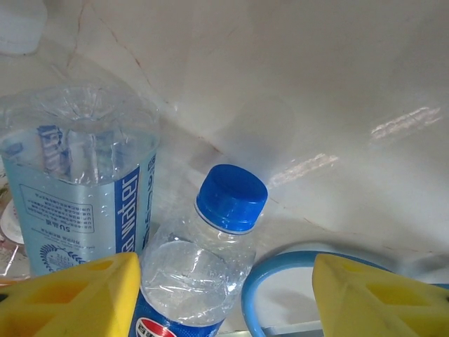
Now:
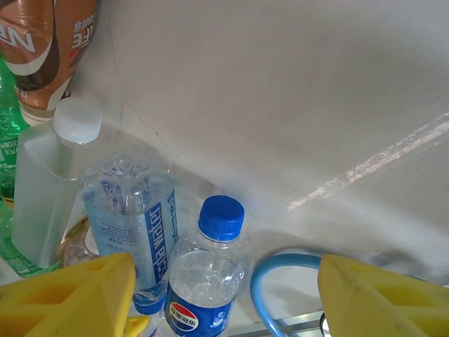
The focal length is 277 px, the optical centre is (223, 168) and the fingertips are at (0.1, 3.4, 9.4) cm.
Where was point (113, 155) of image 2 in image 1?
[61, 87]
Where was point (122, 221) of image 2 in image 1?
[74, 193]
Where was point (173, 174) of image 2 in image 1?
[155, 130]
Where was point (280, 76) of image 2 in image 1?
out of view
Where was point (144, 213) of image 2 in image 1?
[114, 183]
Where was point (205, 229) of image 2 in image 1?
[210, 212]
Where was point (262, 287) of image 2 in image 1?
[258, 291]
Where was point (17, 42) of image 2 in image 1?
out of view
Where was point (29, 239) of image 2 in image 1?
out of view
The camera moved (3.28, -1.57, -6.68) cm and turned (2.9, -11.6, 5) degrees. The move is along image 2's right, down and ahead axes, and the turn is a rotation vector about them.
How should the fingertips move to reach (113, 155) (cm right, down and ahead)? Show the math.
In image 1: (61, 87)
Lens distortion: small
Corrected for the turn = (61, 87) rotated by (-2.9, 11.6, -5) degrees = (125, 119)
Disparity in y = 119 - 155 = -36 px
Pixels from centre = 119 - 168 = -49 px
Depth = (focal length * move down - pixels from centre * move ahead) / disparity = (277 * (-1.57) - (-49) * (-6.68)) / (-36) = (-434.89 - 327.32) / (-36) = -762.21 / (-36) = 21.2 cm
Right of the camera = (x - centre x) * depth / focal length = (113 - 223) * 21.2 / 277 = -8.4 cm
Down from the camera = (y - centre y) * depth / focal length = (155 - 168) * 21.2 / 277 = -1.0 cm
Offset = (right, down, depth) - fingertips = (-8.4, -1.0, 21.2) - (0.1, 3.4, 9.4) = (-8.5, -4.4, 11.8) cm
Between the fingers? no
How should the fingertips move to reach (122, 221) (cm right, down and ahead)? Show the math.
In image 1: (74, 193)
Lens distortion: small
Corrected for the turn = (74, 193) rotated by (-2.9, 11.6, -5) degrees = (142, 214)
Disparity in x = 142 - 122 = 20 px
Pixels from centre = 142 - 223 = -81 px
Depth = (focal length * move right - pixels from centre * move ahead) / disparity = (277 * 3.28 - (-81) * (-6.68)) / 20 = (908.56 - 541.08) / 20 = 367.48 / 20 = 18.4 cm
Right of the camera = (x - centre x) * depth / focal length = (122 - 223) * 18.4 / 277 = -6.7 cm
Down from the camera = (y - centre y) * depth / focal length = (221 - 168) * 18.4 / 277 = 3.5 cm
Offset = (right, down, depth) - fingertips = (-6.7, 3.5, 18.4) - (0.1, 3.4, 9.4) = (-6.8, 0.1, 9.0) cm
Between the fingers? no
